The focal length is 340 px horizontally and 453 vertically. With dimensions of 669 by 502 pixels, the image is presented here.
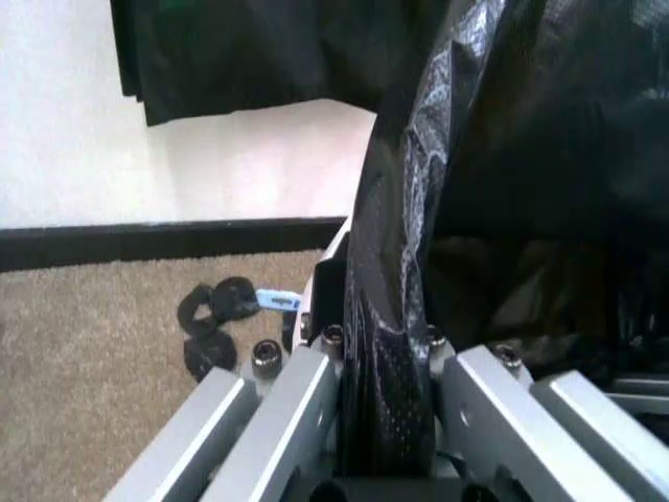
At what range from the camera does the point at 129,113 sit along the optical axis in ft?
1.235

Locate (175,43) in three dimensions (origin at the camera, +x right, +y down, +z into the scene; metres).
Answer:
(-0.132, -0.132, 0.284)

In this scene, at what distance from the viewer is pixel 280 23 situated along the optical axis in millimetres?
323

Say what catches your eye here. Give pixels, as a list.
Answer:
- bag [418,263]

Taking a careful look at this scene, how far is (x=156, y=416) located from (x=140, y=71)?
281mm

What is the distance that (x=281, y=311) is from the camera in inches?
20.12

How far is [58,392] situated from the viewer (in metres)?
0.377

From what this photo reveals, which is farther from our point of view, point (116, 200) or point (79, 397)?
point (116, 200)

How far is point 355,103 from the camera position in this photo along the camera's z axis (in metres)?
0.419

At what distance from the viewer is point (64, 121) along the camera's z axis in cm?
35.8

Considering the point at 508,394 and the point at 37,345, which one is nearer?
the point at 508,394

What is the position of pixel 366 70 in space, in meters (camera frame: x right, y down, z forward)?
(0.040, -0.157, 0.391)

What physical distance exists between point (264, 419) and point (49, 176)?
0.455 m

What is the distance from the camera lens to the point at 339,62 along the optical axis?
1.243ft

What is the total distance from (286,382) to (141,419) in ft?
1.277

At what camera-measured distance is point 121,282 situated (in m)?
0.467

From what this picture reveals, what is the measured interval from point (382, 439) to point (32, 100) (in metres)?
0.431

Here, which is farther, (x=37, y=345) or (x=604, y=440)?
(x=37, y=345)
